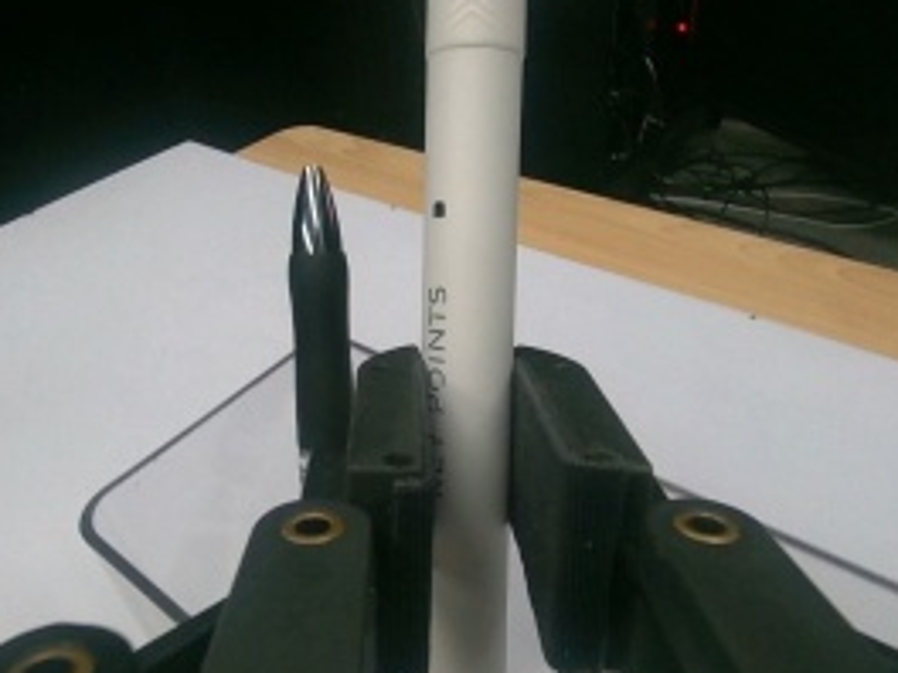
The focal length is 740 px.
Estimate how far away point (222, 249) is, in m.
0.41
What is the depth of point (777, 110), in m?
1.69
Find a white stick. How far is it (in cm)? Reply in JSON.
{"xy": [481, 35], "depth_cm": 8.5}
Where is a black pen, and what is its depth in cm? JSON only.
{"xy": [314, 263], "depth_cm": 14.1}
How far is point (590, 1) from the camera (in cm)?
146.4
